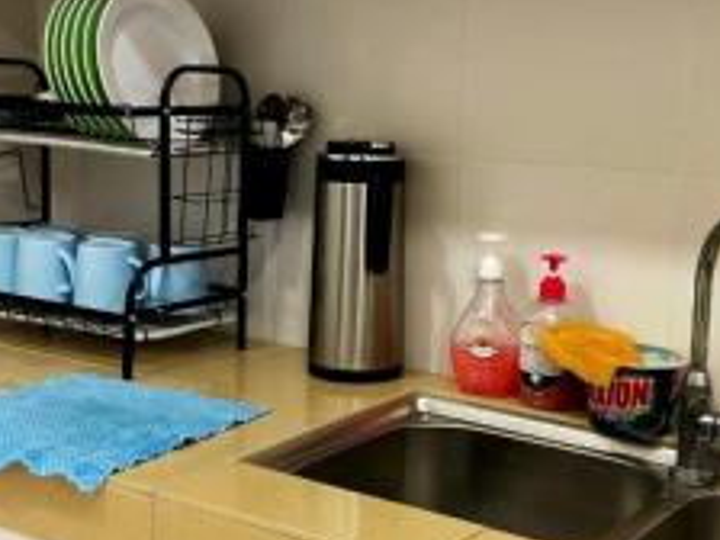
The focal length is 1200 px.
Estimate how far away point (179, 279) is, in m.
1.639
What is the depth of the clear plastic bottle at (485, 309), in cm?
150.4
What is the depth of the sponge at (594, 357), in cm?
137.3
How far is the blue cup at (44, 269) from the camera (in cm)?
166.9
